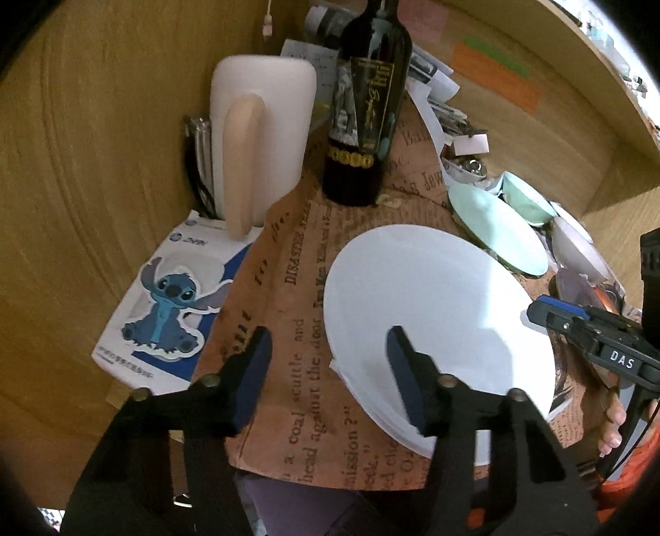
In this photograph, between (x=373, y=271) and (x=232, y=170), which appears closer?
(x=232, y=170)

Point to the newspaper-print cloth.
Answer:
(297,288)

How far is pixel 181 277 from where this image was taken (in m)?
0.141

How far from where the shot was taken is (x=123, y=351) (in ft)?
0.323

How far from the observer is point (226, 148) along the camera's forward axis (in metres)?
0.121

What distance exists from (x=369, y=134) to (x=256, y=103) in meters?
0.134

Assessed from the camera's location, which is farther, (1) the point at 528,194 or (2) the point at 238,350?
(1) the point at 528,194

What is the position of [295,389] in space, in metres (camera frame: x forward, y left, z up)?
(0.135, 0.020, -0.072)

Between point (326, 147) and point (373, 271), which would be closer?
point (373, 271)

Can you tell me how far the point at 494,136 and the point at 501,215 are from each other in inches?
7.47

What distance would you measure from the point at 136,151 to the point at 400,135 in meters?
0.284

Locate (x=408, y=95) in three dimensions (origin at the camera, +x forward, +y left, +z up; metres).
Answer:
(0.221, -0.085, 0.185)

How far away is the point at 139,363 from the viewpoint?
0.322ft

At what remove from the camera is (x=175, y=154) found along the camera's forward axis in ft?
0.466

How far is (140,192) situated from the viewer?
12.0cm

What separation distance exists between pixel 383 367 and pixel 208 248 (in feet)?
0.460

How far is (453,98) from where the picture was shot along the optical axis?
0.353 metres

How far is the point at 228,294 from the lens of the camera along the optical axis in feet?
0.453
